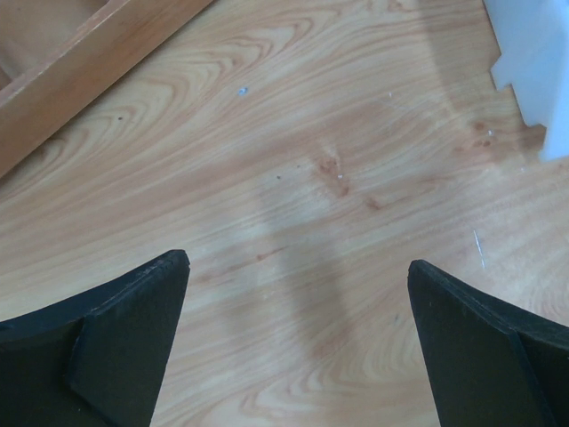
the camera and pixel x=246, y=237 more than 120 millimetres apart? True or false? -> True.
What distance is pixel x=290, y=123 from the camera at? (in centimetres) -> About 24.4 centimetres.
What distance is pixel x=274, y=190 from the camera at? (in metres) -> About 0.242 metres.
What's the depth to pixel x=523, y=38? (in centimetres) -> About 17.7 centimetres.
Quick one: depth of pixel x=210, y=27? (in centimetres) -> About 26.0 centimetres.
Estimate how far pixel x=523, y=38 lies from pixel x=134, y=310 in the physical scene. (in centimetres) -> About 20.2 centimetres.
